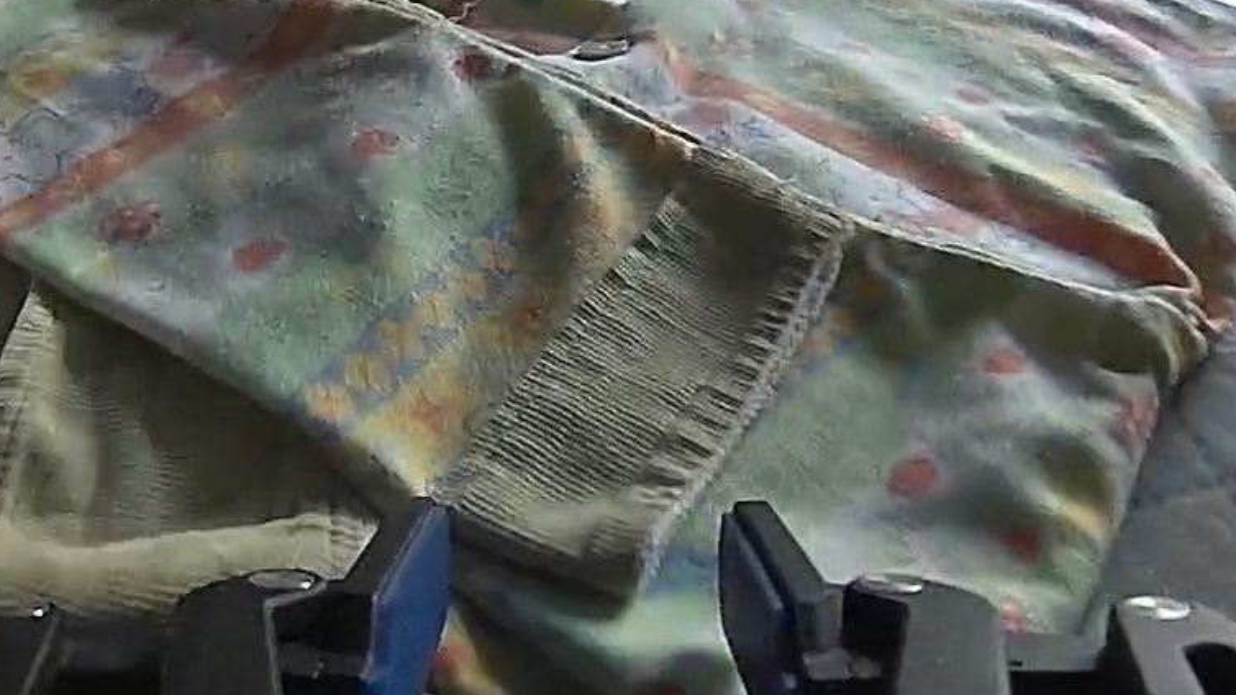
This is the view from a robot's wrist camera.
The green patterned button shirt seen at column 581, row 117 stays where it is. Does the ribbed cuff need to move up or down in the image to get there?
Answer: up
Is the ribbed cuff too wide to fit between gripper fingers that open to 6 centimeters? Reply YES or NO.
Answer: NO
